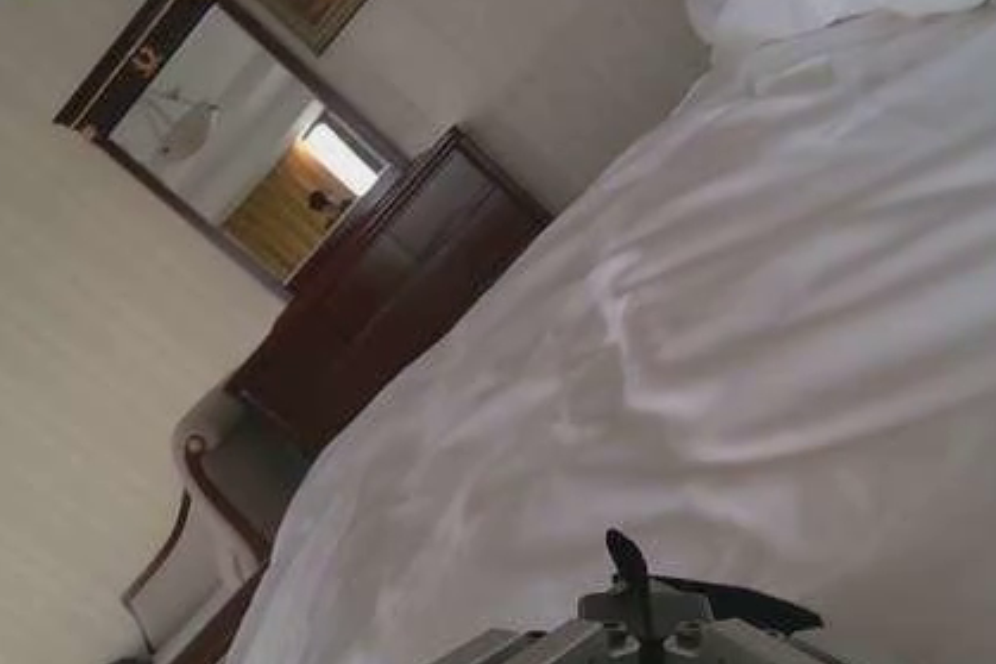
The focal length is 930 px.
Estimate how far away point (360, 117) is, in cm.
329.0
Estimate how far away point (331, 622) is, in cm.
79.1
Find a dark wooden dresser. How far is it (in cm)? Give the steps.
Position in the image: (410, 262)
Edges: (265, 414), (498, 170)
Size in the image = sqrt((498 - 265)^2 + (414 - 170)^2) = 337 px
True size ≈ 113.7 cm
Depth = focal length * true size / size in the image = 930 * 113.7 / 337 = 313.8 cm
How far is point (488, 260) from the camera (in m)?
3.05
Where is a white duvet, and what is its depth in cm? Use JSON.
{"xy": [954, 334], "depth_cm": 38.5}
